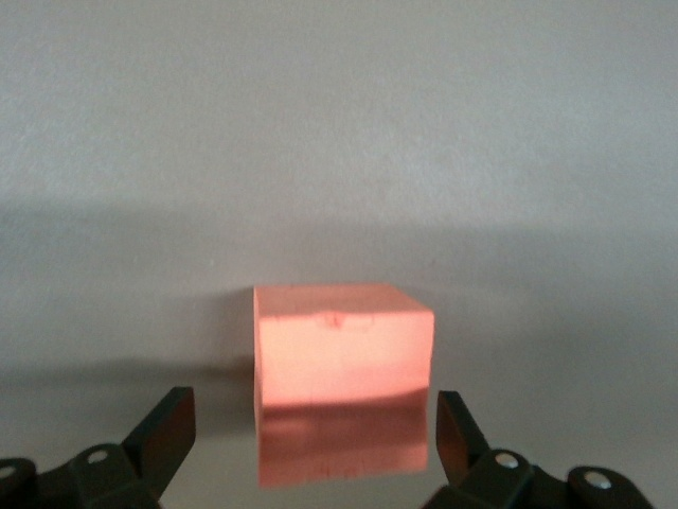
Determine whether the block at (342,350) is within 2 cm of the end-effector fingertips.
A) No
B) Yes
A) No
